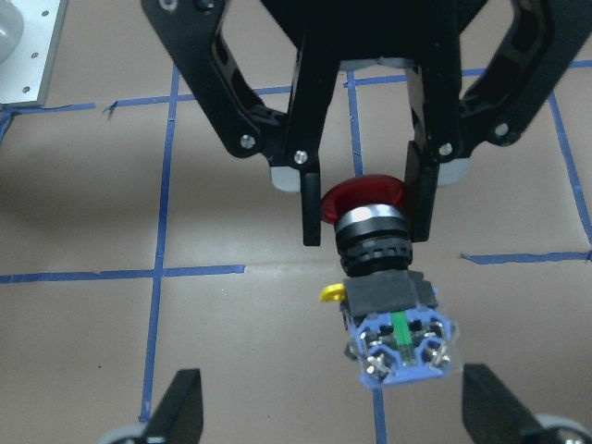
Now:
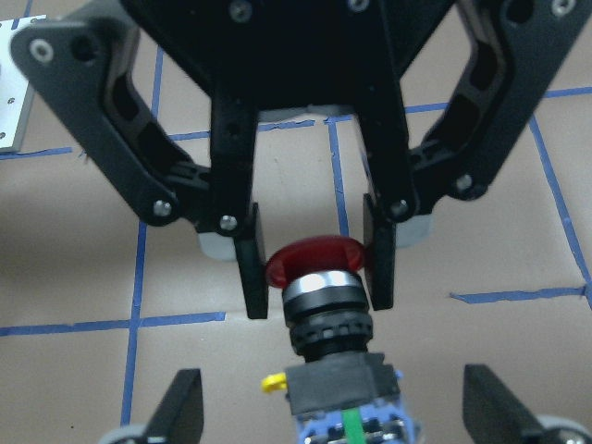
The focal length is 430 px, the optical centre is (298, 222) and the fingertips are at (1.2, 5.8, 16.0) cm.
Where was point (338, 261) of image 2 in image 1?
[383, 197]
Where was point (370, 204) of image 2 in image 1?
[416, 149]
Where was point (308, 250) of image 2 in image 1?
[358, 187]
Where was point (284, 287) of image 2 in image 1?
[336, 220]
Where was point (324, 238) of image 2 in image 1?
[372, 177]
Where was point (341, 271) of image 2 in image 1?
[387, 205]
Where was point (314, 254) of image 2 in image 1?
[363, 191]
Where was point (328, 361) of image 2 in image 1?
[379, 275]
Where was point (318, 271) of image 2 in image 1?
[367, 204]
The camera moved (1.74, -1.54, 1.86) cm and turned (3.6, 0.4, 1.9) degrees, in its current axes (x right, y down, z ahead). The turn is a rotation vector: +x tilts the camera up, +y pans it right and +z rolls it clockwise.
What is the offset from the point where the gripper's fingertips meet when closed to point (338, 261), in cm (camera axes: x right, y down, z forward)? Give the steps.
In image 1: (383, 197)
Lens distortion: small
Without the rotation = (383, 197) rotated by (-3.6, -0.4, -1.9) degrees = (379, 221)
Parallax in x = 379 - 338 = 41 px
Pixels from centre = 379 - 298 = 81 px
Depth = (focal length * move right - pixels from centre * move ahead) / parallax = (430 * 1.74 - 81 * 1.86) / 41 = (748.2 - 150.66) / 41 = 597.54 / 41 = 14.6 cm
Right of the camera = (x - centre x) * depth / focal length = (338 - 298) * 14.6 / 430 = 1.4 cm
Down from the camera = (y - centre y) * depth / focal length = (261 - 222) * 14.6 / 430 = 1.3 cm
Offset = (right, down, depth) - fingertips = (1.4, 1.3, 14.6) - (1.2, 5.8, 16.0) = (0.2, -4.5, -1.4) cm
Between the fingers? no
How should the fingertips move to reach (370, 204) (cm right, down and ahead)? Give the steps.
In image 1: (416, 149)
Lens distortion: small
Without the rotation = (416, 149) rotated by (-3.6, -0.4, -1.9) degrees = (410, 173)
Parallax in x = 410 - 370 = 40 px
Pixels from centre = 410 - 298 = 112 px
Depth = (focal length * move right - pixels from centre * move ahead) / parallax = (430 * 1.74 - 112 * 1.86) / 40 = (748.2 - 208.32) / 40 = 539.88 / 40 = 13.5 cm
Right of the camera = (x - centre x) * depth / focal length = (370 - 298) * 13.5 / 430 = 2.3 cm
Down from the camera = (y - centre y) * depth / focal length = (204 - 222) * 13.5 / 430 = -0.6 cm
Offset = (right, down, depth) - fingertips = (2.3, -0.6, 13.5) - (1.2, 5.8, 16.0) = (1.1, -6.4, -2.5) cm
Between the fingers? no
